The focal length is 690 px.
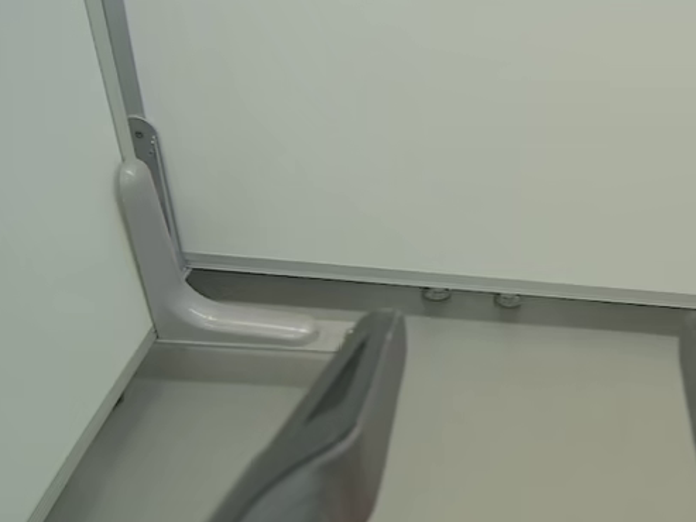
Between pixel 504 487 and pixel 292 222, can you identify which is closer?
pixel 504 487

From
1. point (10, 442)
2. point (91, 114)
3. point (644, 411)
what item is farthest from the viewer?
point (644, 411)

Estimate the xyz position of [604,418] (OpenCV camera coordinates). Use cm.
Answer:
(27.8, 17.3, 71.2)

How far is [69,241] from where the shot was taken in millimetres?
592

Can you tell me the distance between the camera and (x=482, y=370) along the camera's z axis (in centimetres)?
78.5

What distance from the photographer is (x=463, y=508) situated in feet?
2.083

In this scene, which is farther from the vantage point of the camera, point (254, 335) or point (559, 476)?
point (254, 335)

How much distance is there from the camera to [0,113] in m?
0.502

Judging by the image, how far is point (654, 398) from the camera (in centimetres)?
72.7

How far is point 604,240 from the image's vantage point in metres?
0.744

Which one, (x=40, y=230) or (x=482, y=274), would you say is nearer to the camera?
(x=40, y=230)

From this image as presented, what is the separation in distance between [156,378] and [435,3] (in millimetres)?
488

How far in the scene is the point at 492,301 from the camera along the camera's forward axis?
0.891m

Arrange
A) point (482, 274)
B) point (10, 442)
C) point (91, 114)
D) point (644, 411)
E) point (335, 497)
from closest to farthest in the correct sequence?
point (335, 497)
point (10, 442)
point (91, 114)
point (644, 411)
point (482, 274)

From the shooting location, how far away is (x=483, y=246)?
0.778m

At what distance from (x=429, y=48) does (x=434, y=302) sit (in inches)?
13.34

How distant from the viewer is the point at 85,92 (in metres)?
0.597

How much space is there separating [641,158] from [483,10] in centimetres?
22.2

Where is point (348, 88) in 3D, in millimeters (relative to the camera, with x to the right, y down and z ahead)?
(3, -171, 709)

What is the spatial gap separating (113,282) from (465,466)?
36.3cm

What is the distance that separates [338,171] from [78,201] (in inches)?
10.14

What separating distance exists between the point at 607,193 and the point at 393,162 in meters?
0.233

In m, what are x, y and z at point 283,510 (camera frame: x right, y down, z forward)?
(-0.007, 0.026, 0.075)
